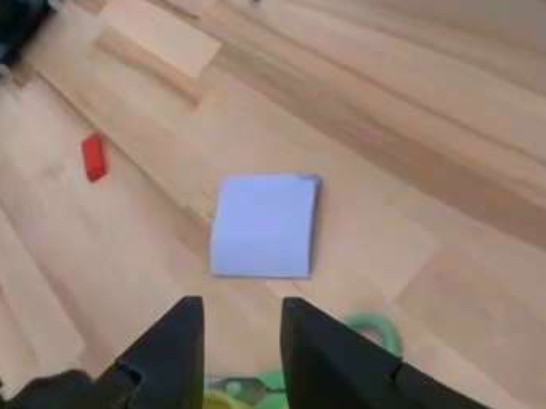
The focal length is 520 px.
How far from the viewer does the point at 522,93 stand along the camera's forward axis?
1.137 ft

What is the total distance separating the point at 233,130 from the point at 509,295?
0.778 ft

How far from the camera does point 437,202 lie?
0.34 metres

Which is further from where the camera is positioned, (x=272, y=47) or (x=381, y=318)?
(x=272, y=47)

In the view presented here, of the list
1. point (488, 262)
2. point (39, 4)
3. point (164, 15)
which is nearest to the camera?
point (488, 262)

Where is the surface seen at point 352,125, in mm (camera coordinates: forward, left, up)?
(388, -55, 56)

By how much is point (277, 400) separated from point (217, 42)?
1.057ft

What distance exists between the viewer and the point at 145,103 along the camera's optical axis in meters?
0.50

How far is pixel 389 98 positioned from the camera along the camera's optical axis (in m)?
0.39

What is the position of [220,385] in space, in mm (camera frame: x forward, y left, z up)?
(345, 35, -122)

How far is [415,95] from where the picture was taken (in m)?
0.38

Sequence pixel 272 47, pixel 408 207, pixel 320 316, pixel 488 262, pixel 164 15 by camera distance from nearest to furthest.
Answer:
pixel 320 316
pixel 488 262
pixel 408 207
pixel 272 47
pixel 164 15

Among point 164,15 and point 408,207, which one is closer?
point 408,207

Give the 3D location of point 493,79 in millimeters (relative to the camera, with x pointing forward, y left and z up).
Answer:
(359, -139, 79)

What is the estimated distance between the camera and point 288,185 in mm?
382

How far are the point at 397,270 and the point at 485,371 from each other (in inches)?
2.89

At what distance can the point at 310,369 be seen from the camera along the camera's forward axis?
87 millimetres

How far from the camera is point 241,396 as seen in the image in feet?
1.09

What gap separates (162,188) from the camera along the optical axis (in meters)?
0.44

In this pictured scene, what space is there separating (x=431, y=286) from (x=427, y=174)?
0.07 m

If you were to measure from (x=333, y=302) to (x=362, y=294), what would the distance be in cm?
1.9

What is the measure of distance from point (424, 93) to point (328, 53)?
0.293 feet
